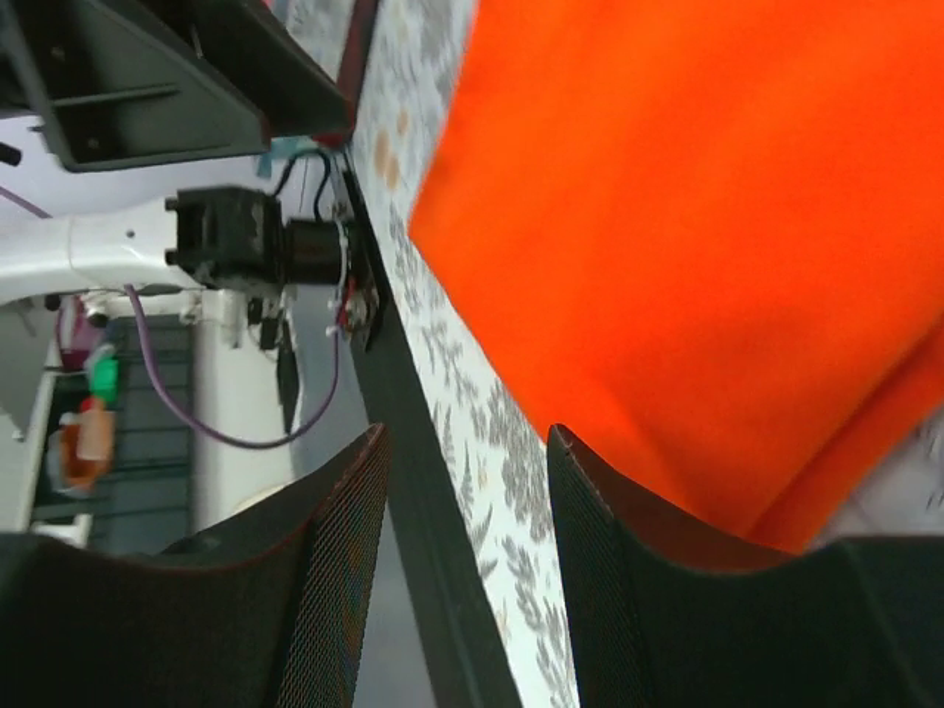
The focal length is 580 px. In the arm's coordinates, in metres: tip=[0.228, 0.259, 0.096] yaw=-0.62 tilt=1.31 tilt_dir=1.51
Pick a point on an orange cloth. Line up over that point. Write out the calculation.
Orange cloth: pixel (680, 213)
Where the gripper would land: (635, 432)
Error right in the image ≈ 0.020 m
Error up in the image ≈ 0.062 m
Image right, in the arm's axes = (cos(yaw), sin(yaw)) = (cos(-0.62), sin(-0.62)) = (0.814, -0.581)
Image up, in the arm's axes = (-sin(yaw), cos(yaw)) = (0.581, 0.814)
Move = error right · image right + error up · image up = 0.020 · (0.814, -0.581) + 0.062 · (0.581, 0.814) = (0.052, 0.039) m
Target = tip + move = (0.228, 0.259) + (0.052, 0.039) = (0.280, 0.298) m
Length of the move = √(0.052² + 0.039²) = 0.065 m
Lined up already (within 0.02 m)? 0.065 ≥ 0.02, so no
